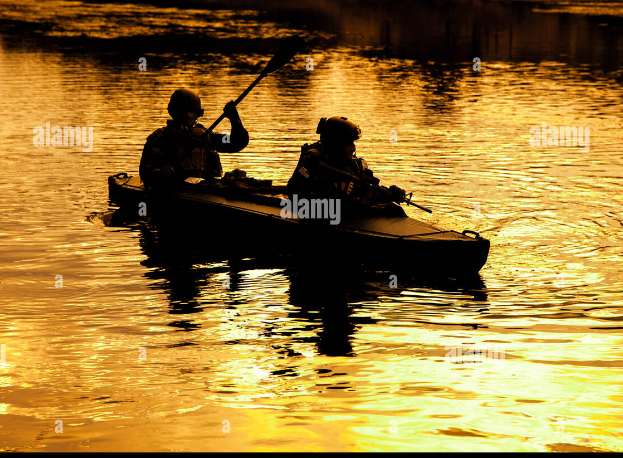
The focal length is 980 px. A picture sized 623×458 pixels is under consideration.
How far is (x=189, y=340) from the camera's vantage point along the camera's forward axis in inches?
317

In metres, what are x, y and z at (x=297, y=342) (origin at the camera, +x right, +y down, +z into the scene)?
(-0.12, 0.93, 8.06)

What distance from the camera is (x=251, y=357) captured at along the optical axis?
7.63 meters

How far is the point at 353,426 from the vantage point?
630 cm

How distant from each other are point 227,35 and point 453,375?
113 feet

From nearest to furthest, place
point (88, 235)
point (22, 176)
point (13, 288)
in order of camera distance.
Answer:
point (13, 288) → point (88, 235) → point (22, 176)

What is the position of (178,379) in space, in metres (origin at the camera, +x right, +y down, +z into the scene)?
(-0.97, 1.10, 7.13)

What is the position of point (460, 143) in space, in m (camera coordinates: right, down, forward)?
(2.72, -1.56, 17.92)

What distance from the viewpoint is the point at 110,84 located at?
25.7 meters

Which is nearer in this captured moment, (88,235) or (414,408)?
(414,408)

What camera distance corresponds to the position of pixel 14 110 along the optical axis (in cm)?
2160

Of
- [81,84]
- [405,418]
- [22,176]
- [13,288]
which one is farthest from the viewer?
[81,84]

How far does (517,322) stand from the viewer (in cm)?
854

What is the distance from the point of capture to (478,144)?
1776cm

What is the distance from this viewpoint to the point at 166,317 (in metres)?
8.69

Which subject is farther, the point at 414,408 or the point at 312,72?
the point at 312,72

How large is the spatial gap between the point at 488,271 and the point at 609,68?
22.1 metres

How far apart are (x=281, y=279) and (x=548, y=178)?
635 centimetres

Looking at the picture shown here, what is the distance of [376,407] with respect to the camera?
21.7 feet

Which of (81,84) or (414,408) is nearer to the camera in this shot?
(414,408)

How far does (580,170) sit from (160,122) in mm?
8709

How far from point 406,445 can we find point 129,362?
249cm

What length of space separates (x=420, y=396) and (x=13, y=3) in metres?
57.1
